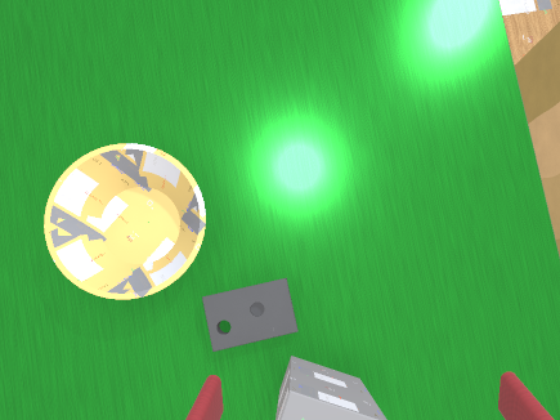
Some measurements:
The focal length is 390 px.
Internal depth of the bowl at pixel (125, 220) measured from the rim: 2.9 centimeters
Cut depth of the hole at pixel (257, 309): 0.5 centimeters
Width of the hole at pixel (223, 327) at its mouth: 1.2 centimeters
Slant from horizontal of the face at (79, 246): 51 degrees
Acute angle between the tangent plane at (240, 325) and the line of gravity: 90 degrees
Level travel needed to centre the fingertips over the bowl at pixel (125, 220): 17.1 centimeters
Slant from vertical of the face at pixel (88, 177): 38 degrees
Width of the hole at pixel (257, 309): 1.2 centimeters
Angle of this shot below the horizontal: 80 degrees
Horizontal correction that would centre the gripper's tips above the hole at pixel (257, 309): 5.2 centimeters
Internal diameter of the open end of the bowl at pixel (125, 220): 11.4 centimeters
